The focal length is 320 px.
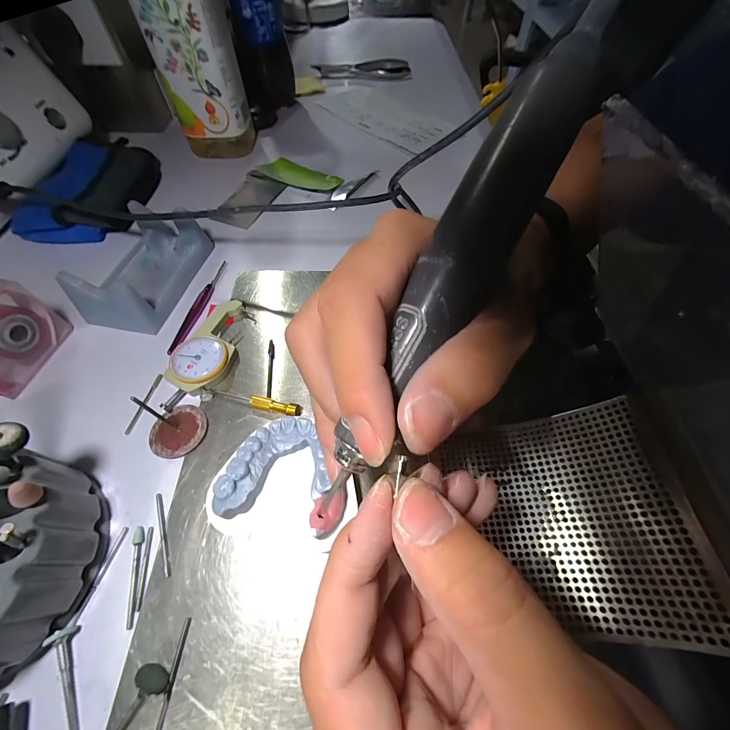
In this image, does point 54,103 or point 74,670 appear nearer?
point 74,670

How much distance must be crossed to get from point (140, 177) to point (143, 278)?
0.156 metres

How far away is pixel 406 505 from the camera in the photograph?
8.3cm

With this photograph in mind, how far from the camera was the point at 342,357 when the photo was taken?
0.092 metres

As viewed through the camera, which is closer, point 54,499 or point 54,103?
point 54,499

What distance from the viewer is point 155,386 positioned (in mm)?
219

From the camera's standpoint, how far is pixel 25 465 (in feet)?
0.482

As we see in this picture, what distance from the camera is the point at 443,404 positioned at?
0.089 meters

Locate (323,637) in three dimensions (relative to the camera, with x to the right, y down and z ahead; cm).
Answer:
(-1.0, 6.7, 7.8)

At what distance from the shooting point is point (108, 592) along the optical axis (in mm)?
158

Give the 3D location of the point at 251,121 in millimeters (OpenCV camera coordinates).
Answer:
(-143, -307, 399)

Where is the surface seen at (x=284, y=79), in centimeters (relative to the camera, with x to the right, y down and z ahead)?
(-11.5, -40.6, 45.0)

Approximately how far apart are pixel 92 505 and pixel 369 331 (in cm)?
18.4

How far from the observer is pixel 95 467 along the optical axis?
0.630ft

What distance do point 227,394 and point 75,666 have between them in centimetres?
14.3

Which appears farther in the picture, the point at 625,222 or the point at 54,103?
the point at 54,103

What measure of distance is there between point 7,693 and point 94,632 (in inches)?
1.41

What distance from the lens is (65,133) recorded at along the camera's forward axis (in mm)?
337

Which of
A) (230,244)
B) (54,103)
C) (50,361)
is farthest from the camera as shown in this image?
(54,103)

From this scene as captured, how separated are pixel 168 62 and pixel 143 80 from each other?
0.432ft

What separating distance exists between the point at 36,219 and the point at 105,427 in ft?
0.726

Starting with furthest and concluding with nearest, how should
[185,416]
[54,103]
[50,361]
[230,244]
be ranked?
1. [54,103]
2. [230,244]
3. [50,361]
4. [185,416]

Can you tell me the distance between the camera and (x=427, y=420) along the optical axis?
0.087 meters
